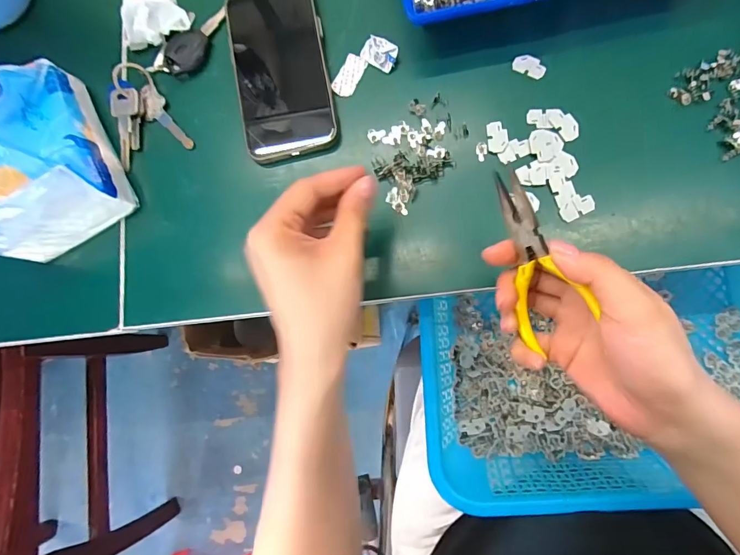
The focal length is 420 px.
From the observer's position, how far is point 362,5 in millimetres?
367

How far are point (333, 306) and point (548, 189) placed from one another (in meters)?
0.188

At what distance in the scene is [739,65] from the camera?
0.960 ft

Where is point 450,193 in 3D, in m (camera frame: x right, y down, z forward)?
(0.066, -0.068, 0.334)

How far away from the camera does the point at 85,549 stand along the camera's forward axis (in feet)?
2.804

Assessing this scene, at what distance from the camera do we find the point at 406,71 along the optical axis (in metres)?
0.351

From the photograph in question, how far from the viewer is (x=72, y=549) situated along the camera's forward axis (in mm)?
827

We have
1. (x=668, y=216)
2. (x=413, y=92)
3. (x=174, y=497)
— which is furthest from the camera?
(x=174, y=497)

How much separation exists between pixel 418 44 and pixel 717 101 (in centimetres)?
23.7

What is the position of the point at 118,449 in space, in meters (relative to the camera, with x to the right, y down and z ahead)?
(-0.608, 0.422, 1.094)

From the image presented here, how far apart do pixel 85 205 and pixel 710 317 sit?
1.887 feet

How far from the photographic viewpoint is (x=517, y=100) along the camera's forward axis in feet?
1.074

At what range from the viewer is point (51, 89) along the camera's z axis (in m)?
0.370

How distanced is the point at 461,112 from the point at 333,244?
0.560ft

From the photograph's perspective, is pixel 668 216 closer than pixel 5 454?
Yes

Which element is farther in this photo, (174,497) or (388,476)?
(174,497)

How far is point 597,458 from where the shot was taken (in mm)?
388

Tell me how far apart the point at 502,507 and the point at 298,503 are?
176 millimetres

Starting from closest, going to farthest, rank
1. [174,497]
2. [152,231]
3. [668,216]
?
[668,216], [152,231], [174,497]

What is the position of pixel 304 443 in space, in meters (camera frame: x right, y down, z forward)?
(-0.040, 0.104, 0.269)

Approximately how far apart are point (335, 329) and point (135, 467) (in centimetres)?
111.8

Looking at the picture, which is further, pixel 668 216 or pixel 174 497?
pixel 174 497

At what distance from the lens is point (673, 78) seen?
0.303 metres
